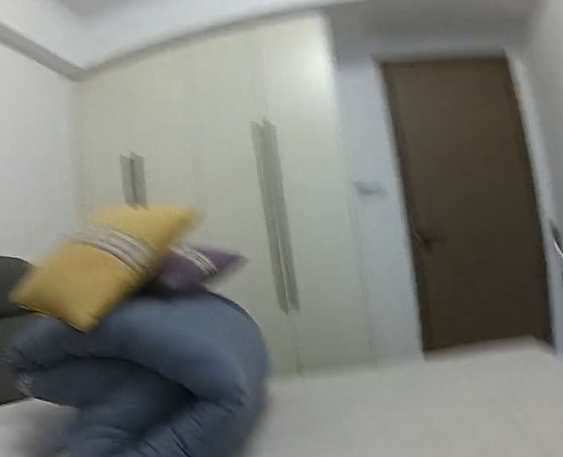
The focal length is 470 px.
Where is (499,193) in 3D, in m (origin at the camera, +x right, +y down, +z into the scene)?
(1.495, -0.293, 3.013)

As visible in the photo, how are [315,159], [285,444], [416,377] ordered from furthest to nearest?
[315,159] > [416,377] > [285,444]

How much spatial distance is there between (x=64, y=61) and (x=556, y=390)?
9.885ft

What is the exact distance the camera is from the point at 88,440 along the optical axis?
0.864 metres

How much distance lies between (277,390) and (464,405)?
61.7 cm

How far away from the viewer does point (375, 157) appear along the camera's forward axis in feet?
10.314

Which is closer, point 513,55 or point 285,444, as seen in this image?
point 285,444

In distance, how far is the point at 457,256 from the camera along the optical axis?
3.011m

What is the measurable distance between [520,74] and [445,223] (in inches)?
53.09

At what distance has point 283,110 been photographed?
282.3 centimetres

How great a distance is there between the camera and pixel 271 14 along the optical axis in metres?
2.795

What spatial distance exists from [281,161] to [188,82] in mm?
822

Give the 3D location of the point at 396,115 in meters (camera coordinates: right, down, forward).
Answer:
(0.775, -0.805, 3.136)

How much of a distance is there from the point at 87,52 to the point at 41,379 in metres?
2.608

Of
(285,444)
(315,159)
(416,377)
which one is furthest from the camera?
(315,159)

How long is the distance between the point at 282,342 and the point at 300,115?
138.3cm

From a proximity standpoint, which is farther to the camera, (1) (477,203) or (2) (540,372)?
(1) (477,203)

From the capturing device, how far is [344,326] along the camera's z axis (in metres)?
2.716

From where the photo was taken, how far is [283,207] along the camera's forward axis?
9.162ft

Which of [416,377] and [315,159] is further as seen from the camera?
[315,159]

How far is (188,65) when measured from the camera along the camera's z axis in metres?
2.903

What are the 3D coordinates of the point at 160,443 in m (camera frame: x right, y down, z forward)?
(-0.251, 0.418, 0.843)

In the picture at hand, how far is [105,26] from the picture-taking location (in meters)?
2.898
